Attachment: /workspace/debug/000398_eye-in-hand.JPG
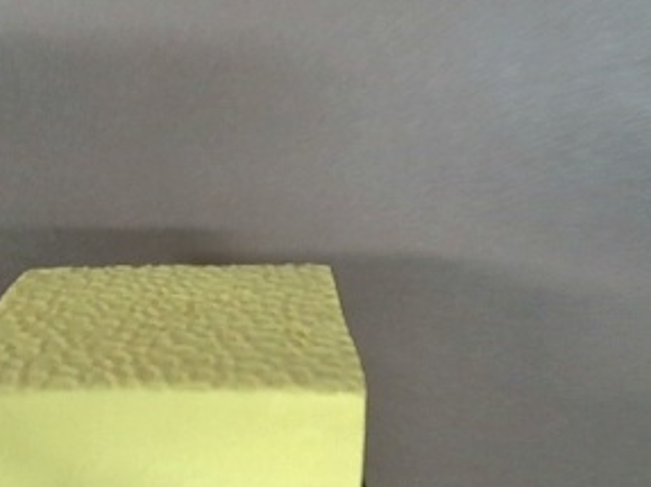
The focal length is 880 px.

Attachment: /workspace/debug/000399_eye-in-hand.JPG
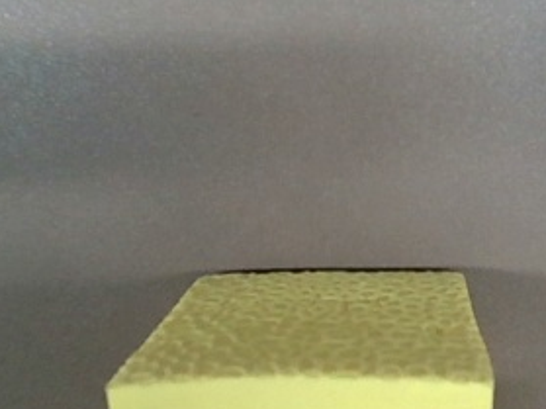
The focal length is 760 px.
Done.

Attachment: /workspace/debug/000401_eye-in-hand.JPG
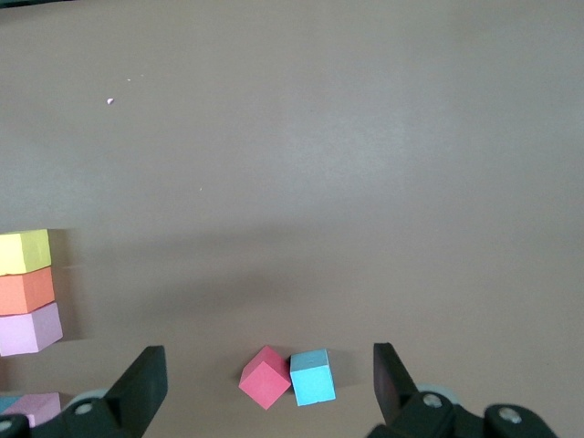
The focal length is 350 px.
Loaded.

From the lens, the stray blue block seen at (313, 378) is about 554 mm away.
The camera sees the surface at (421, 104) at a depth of 567 mm.
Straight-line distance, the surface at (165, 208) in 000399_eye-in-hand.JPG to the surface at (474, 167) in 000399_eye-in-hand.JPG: 69 mm.
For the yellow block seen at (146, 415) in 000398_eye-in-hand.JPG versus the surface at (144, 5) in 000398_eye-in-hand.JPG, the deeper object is the surface at (144, 5) in 000398_eye-in-hand.JPG.
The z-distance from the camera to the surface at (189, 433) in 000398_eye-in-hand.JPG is 117 mm.
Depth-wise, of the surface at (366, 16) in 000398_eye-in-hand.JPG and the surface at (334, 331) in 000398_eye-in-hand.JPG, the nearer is the surface at (334, 331) in 000398_eye-in-hand.JPG.
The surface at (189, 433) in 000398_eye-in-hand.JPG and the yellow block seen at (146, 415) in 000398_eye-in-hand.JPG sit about 6 mm from each other.
